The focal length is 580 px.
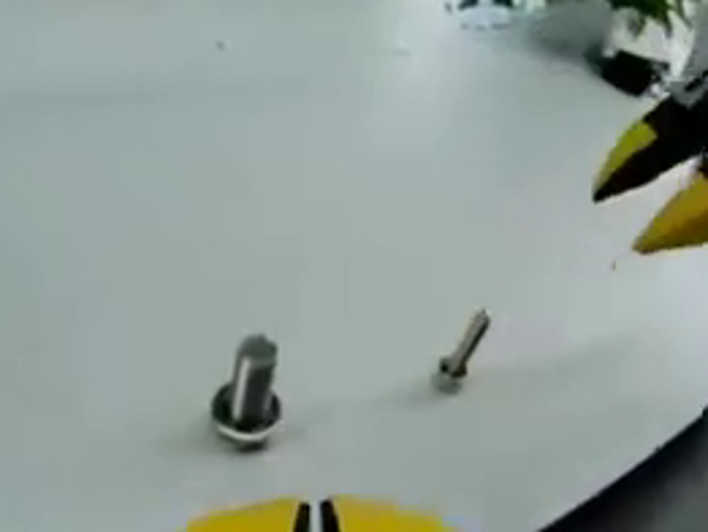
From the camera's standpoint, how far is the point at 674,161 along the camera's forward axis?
26.5 cm

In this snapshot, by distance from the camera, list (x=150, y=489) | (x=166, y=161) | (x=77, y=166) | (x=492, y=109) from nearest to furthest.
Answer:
1. (x=150, y=489)
2. (x=77, y=166)
3. (x=166, y=161)
4. (x=492, y=109)

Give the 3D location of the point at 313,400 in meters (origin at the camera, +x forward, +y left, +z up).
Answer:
(0.321, 0.022, -0.076)

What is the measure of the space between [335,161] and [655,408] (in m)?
0.339

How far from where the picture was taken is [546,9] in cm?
97.9

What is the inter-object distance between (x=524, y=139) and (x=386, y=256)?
31.1 cm

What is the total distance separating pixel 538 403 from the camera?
0.355m

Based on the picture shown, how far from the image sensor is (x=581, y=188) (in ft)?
1.925

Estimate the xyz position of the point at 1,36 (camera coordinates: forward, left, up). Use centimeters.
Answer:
(57.3, 43.3, 28.4)

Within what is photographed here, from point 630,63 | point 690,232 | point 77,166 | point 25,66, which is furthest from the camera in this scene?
point 630,63

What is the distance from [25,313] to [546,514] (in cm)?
33.1

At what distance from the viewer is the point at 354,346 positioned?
35.7 cm

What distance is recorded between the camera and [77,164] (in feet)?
1.394

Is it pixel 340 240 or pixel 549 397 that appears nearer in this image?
pixel 549 397

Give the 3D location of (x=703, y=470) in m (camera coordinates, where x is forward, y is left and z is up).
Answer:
(0.343, -0.257, -0.149)

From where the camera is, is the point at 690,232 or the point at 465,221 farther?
the point at 465,221

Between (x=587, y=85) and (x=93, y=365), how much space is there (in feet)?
2.824

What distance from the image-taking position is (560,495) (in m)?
0.305

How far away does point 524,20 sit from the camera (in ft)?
3.506

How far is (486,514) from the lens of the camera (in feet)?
0.948

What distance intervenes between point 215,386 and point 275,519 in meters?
0.224

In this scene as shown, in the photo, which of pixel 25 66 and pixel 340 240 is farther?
pixel 25 66

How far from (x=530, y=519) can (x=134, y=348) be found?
0.247 m
